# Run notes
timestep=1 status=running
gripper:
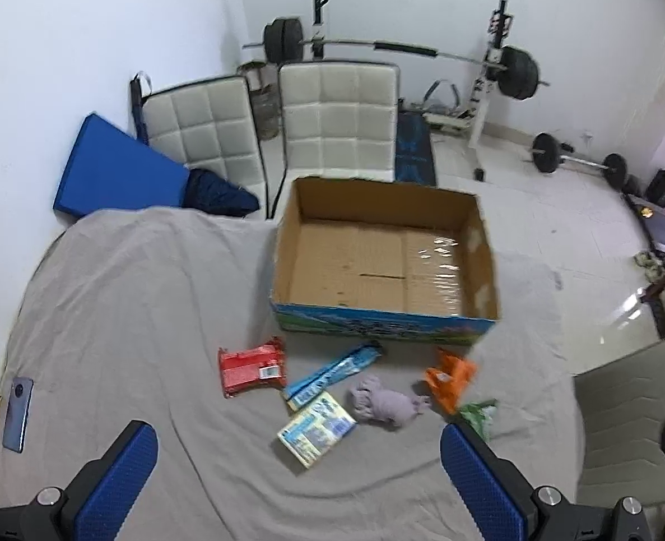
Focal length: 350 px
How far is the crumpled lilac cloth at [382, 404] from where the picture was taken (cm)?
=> about 44.2 cm
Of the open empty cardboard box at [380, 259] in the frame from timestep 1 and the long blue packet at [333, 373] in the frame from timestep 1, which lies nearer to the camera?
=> the long blue packet
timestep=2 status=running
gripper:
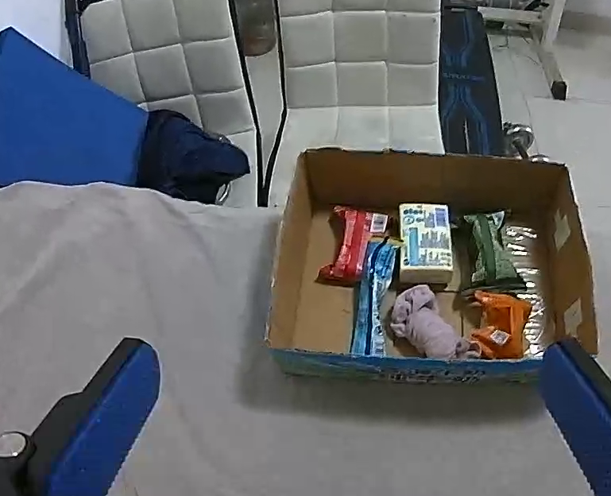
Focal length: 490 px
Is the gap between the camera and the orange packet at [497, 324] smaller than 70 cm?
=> yep
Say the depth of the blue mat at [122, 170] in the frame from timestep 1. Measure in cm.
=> about 76.7 cm
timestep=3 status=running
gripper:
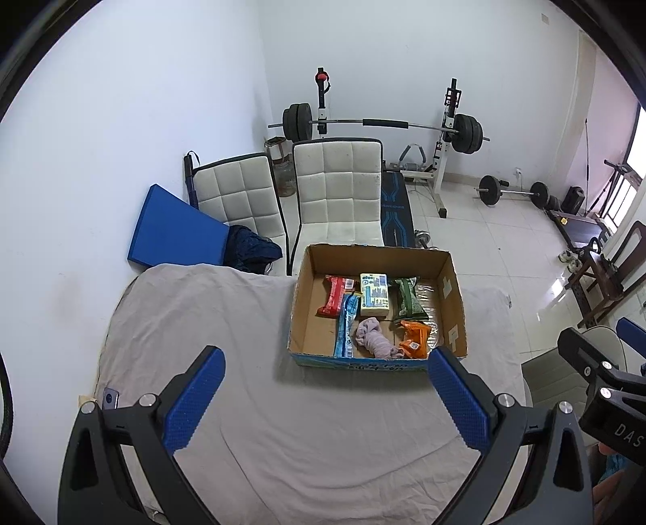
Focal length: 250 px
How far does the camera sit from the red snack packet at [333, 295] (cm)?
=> about 53.4 cm
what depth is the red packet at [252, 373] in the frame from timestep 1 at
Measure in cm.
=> about 46.5 cm
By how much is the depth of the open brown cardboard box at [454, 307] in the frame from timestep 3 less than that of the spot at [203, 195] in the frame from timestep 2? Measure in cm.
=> 57.4 cm
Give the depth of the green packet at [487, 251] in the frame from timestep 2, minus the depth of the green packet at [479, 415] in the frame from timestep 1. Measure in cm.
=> 9.4 cm
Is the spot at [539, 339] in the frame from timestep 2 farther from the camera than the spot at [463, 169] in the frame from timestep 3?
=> nope
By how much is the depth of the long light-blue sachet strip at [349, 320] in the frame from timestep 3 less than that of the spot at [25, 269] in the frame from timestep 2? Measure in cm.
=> 11.0 cm
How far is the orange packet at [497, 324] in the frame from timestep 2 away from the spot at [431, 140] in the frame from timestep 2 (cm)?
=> about 68.0 cm
